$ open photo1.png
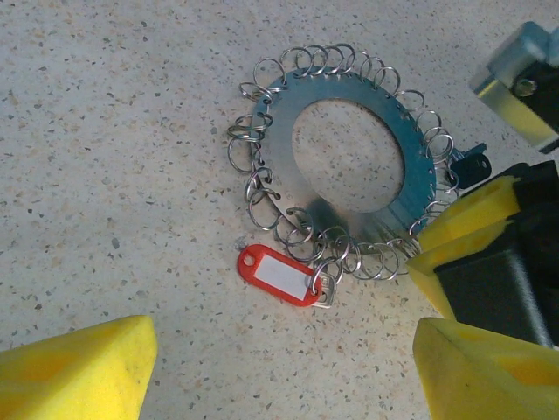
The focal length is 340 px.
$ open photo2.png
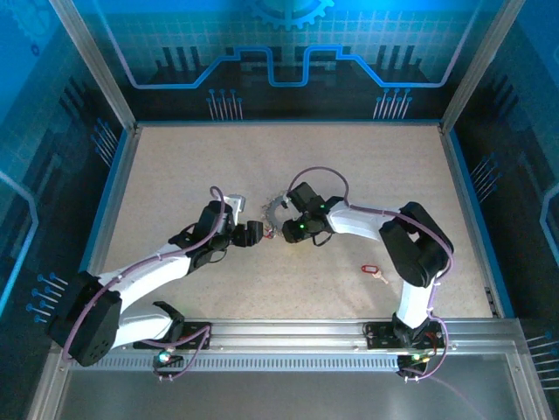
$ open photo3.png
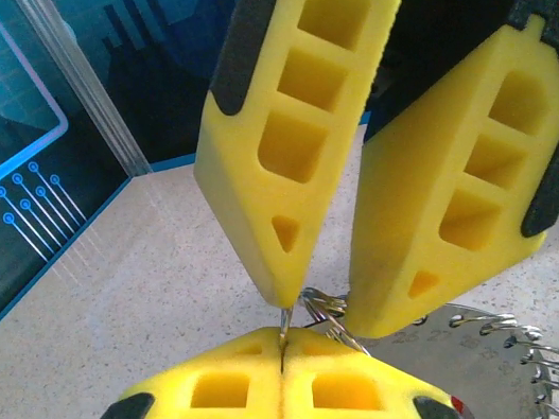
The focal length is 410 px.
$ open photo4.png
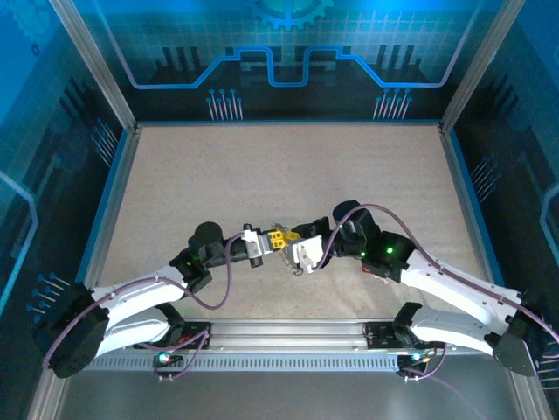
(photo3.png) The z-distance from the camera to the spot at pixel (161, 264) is 53.1 cm.
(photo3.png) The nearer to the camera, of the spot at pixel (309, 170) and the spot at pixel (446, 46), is the spot at pixel (309, 170).
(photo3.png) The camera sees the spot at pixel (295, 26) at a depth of 6.6 cm.
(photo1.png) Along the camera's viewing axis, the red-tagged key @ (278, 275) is 18.6 cm out.
